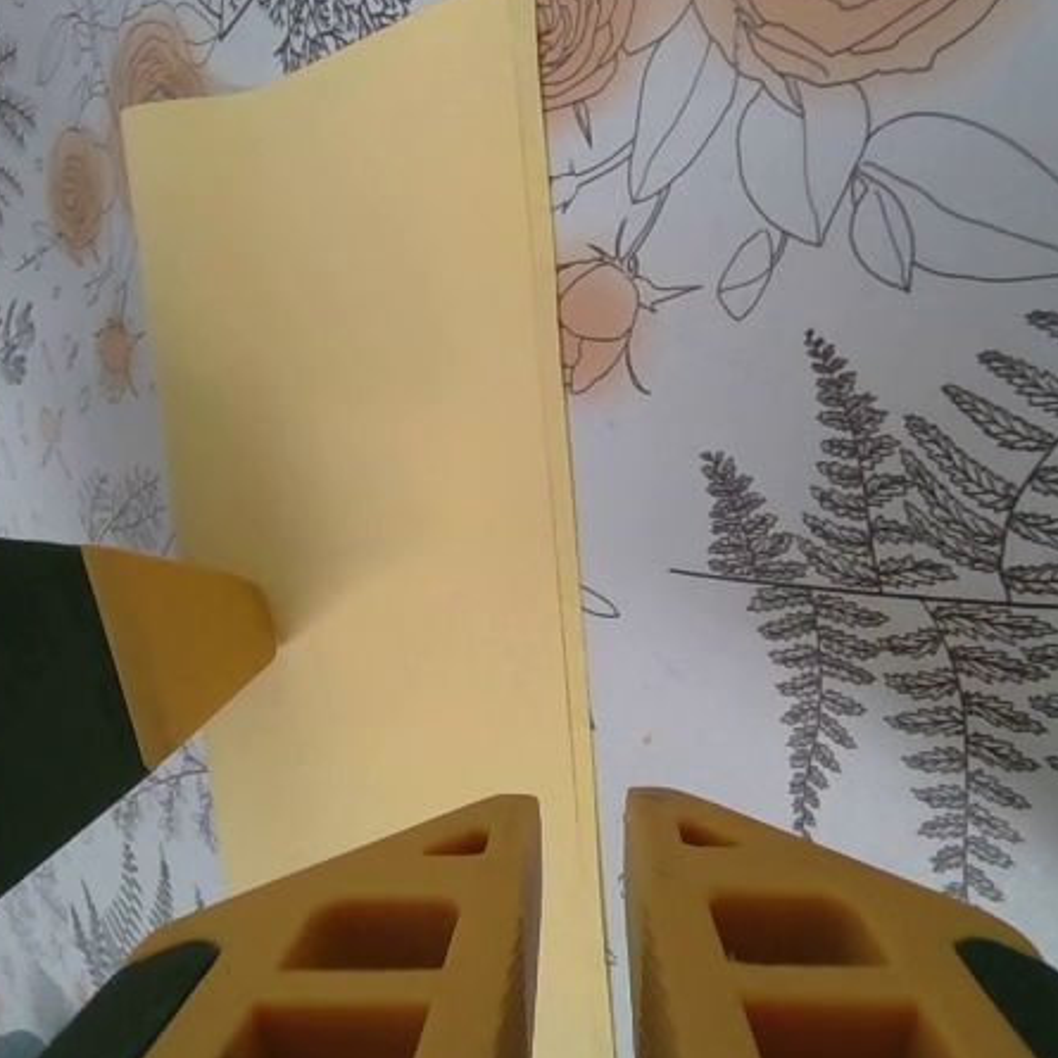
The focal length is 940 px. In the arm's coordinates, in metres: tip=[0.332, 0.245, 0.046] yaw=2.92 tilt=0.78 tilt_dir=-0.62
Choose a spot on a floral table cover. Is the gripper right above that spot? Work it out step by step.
Floral table cover: pixel (947, 219)
Spot straight below the gripper: (751, 738)
Error right in the image ≈ 0.021 m
Error up in the image ≈ 0.060 m
Image right, in the arm's axes = (cos(yaw), sin(yaw)) = (cos(2.92), sin(2.92)) = (-0.976, 0.220)
Image up, in the arm's axes = (-sin(yaw), cos(yaw)) = (-0.220, -0.976)
Move = error right * image right + error up * image up = 0.021 * (-0.976, 0.220) + 0.060 * (-0.220, -0.976) = (-0.034, -0.054) m
Target = tip + move = (0.332, 0.245) + (-0.034, -0.054) = (0.298, 0.191) m
Distance to move = sqrt((-0.034)^2 + (-0.054)^2) = 0.064 m
Lined up (within 0.02 m)? 0.064 >= 0.02, so no
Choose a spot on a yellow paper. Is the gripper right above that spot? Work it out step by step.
Yellow paper: pixel (345, 219)
Spot straight below the gripper: (751, 738)
Error right in the image ≈ -0.074 m
Error up in the image ≈ 0.067 m
Image right, in the arm's axes = (cos(yaw), sin(yaw)) = (cos(2.92), sin(2.92)) = (-0.976, 0.220)
Image up, in the arm's axes = (-sin(yaw), cos(yaw)) = (-0.220, -0.976)
Move = error right * image right + error up * image up = -0.074 * (-0.976, 0.220) + 0.067 * (-0.220, -0.976) = (0.057, -0.082) m
Target = tip + move = (0.332, 0.245) + (0.057, -0.082) = (0.389, 0.163) m
Distance to move = sqrt(0.057^2 + (-0.082)^2) = 0.100 m
Lined up (within 0.02 m)? 0.100 >= 0.02, so no
